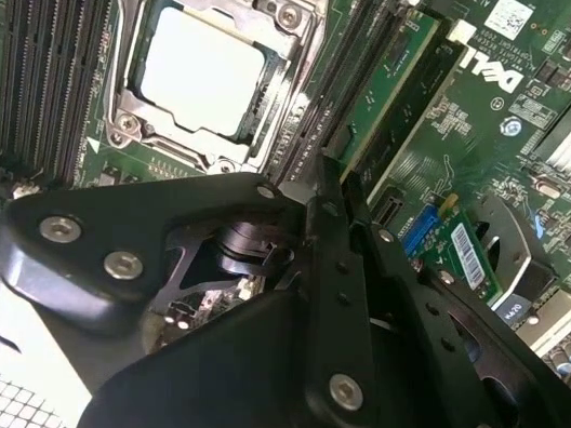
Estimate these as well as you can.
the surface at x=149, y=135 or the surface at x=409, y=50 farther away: The surface at x=149, y=135
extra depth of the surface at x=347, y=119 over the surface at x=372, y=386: 104 mm
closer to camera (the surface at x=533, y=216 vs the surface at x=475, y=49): The surface at x=475, y=49
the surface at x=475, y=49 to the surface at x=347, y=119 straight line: 54 mm
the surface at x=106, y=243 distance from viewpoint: 77 mm
